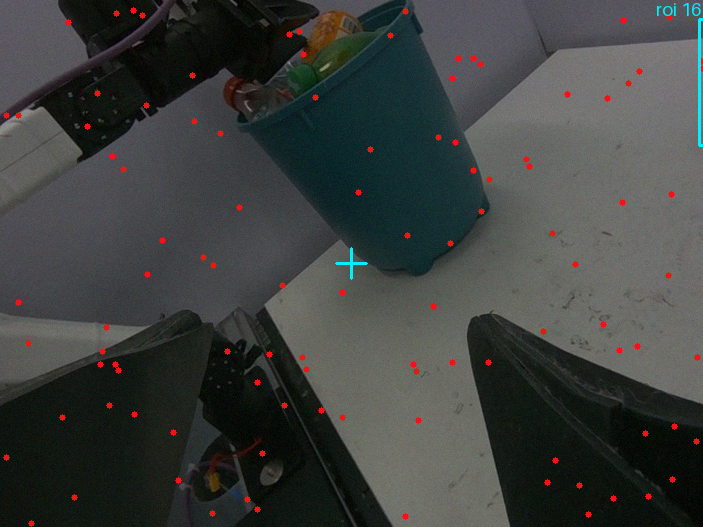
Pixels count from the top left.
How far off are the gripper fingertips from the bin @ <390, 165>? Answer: 0.39m
